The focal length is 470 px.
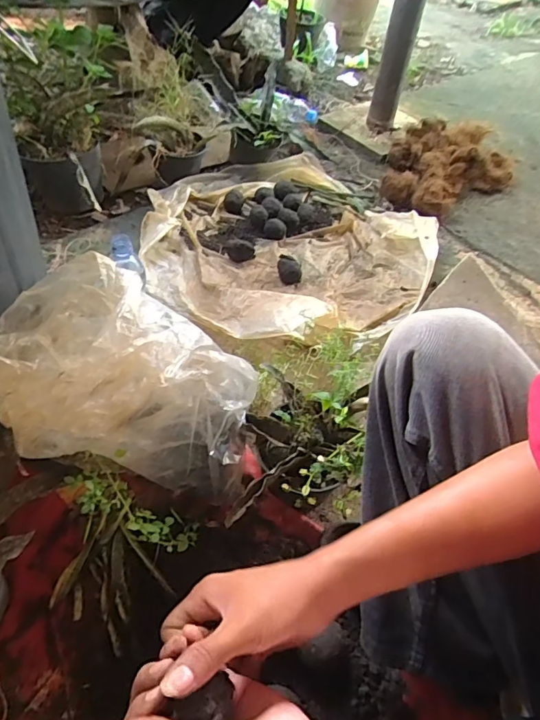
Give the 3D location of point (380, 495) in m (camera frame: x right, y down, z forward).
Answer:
(0.124, 0.152, 0.525)

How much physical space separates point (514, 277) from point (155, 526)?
988mm

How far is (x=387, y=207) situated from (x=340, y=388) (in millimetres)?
790

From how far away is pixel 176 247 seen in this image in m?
1.098

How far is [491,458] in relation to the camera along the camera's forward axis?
379 millimetres

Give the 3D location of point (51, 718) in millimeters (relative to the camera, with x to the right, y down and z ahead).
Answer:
(-245, 401, 525)

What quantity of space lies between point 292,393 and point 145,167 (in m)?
0.931

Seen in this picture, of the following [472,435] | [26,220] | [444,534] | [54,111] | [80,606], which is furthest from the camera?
[54,111]

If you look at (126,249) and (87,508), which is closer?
(87,508)

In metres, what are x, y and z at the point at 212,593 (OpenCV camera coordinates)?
(-0.040, 0.161, 0.323)

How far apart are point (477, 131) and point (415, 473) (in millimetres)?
1416

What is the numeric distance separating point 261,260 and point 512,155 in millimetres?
1032

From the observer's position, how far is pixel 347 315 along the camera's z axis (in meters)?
0.968

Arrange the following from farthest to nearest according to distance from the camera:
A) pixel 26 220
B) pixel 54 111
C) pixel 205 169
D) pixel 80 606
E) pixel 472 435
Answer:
pixel 205 169 → pixel 54 111 → pixel 26 220 → pixel 80 606 → pixel 472 435

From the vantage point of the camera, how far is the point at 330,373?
2.085 feet

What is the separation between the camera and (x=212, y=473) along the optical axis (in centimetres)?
62.3

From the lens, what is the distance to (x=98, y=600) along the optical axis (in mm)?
602

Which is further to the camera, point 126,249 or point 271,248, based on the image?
point 271,248

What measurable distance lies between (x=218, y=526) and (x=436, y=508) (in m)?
0.416

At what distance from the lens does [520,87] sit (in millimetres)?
1979

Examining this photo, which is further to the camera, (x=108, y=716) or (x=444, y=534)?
(x=108, y=716)

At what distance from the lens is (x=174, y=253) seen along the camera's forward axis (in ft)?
3.554

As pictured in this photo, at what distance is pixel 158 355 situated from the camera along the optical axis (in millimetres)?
549
